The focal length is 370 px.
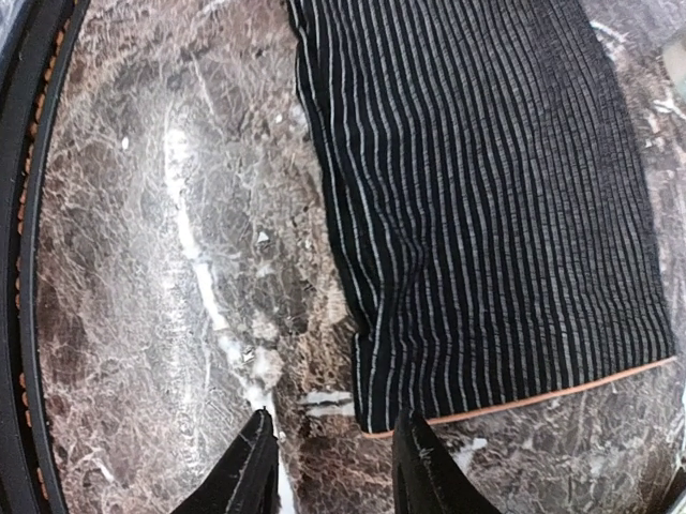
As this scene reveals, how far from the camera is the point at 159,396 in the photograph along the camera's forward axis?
0.116 m

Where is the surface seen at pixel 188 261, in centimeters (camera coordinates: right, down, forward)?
(-5.2, 0.2, 12.4)

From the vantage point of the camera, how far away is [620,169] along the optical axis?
0.144 meters

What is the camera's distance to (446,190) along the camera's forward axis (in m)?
0.130

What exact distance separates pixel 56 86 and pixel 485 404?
233 millimetres

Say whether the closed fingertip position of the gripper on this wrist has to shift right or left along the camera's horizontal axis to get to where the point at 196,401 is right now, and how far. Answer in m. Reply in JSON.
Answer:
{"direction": "left", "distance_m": 0.049}

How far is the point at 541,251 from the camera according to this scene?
130mm

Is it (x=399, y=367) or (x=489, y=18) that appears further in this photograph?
(x=489, y=18)

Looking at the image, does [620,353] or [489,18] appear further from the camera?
[489,18]

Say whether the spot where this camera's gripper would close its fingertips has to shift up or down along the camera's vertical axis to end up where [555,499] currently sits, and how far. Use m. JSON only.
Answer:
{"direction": "down", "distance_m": 0.061}

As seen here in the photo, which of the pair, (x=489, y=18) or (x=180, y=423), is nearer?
(x=180, y=423)

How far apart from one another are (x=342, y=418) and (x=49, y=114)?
0.183 metres

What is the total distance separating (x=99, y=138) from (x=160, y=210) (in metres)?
0.047

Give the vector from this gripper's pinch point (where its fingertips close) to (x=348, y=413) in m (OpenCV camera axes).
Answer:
(0.005, 0.004, 0.028)

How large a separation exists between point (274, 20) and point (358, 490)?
199 millimetres

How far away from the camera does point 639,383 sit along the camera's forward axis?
0.439 feet

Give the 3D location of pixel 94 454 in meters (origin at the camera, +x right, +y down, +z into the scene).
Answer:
(-0.094, 0.078, 0.110)

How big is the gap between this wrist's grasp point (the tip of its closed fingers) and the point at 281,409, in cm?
3.2

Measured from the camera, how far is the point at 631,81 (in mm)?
161

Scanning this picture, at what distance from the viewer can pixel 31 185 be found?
4.77 inches

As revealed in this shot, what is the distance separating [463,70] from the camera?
0.140 meters

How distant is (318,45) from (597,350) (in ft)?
0.578

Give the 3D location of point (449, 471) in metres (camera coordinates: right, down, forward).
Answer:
(0.024, 0.044, 0.065)

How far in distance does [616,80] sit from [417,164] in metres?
0.156

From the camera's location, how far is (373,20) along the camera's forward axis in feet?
0.459
